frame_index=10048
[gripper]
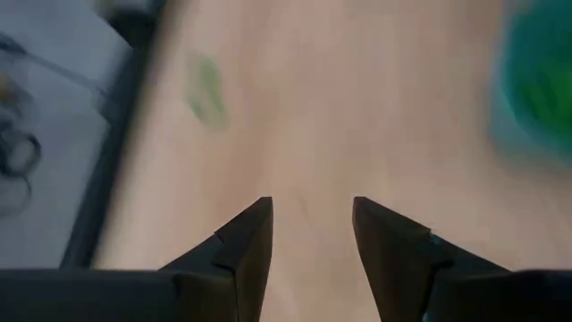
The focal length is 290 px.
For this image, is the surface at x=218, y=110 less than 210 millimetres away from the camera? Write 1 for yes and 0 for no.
0
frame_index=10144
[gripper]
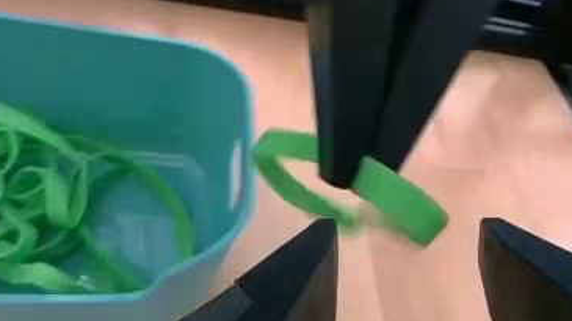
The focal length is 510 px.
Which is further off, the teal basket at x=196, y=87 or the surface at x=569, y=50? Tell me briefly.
The surface at x=569, y=50 is further.
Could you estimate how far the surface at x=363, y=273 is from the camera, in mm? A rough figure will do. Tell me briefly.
225 millimetres or so.
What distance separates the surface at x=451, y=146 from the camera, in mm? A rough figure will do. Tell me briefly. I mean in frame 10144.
296 millimetres or so.
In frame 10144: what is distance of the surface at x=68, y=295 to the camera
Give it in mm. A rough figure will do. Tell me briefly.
Maybe 159 millimetres.
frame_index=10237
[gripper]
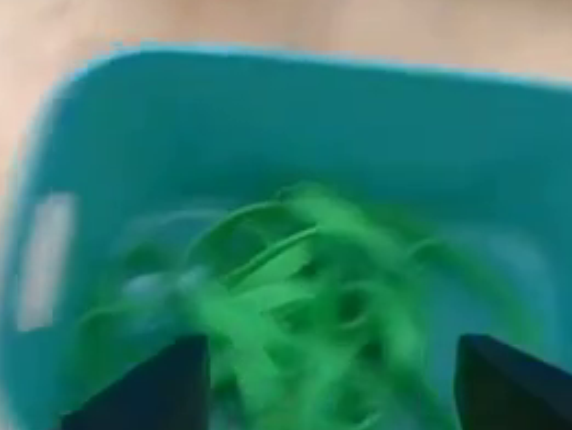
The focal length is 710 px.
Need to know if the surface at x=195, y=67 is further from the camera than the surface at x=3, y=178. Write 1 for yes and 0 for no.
0
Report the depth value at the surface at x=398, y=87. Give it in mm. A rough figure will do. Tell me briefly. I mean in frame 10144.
Close to 80 millimetres.
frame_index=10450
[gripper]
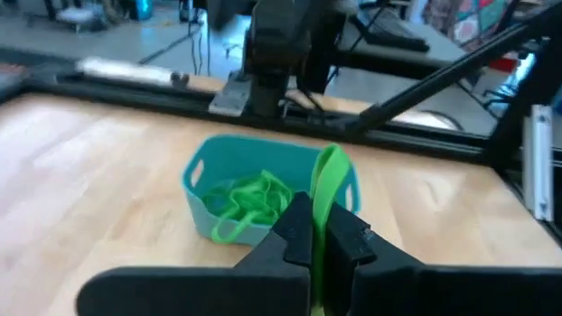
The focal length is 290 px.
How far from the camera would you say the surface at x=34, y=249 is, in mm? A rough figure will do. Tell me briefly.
Its depth is about 239 millimetres.
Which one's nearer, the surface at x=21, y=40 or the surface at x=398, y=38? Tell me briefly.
The surface at x=398, y=38 is closest.
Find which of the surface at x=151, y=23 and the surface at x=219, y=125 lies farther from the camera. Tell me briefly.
Probably the surface at x=151, y=23.
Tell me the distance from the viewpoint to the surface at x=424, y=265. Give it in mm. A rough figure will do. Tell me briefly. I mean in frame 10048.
Around 63 millimetres.
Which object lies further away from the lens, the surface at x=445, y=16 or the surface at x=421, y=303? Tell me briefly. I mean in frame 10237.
That would be the surface at x=445, y=16.
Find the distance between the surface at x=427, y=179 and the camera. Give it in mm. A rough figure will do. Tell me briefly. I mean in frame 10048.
Maybe 204 millimetres.
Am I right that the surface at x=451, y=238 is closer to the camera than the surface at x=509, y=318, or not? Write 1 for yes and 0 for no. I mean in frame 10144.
0
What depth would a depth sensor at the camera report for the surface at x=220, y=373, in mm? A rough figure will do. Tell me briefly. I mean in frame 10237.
I'd say 175 millimetres.
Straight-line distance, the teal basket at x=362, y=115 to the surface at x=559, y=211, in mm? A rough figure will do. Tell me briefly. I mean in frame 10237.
They're about 65 millimetres apart.
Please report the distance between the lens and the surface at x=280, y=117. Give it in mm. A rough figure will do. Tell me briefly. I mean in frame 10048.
That's 254 millimetres.
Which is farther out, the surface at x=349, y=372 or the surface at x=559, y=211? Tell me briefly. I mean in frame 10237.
The surface at x=559, y=211, by depth.
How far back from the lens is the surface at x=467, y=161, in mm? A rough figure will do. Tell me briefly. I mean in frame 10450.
It's about 443 millimetres away.
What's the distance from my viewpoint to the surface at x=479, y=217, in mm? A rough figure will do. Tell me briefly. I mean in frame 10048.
188 millimetres.
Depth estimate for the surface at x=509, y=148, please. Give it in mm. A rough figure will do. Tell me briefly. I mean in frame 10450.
422 millimetres from the camera.
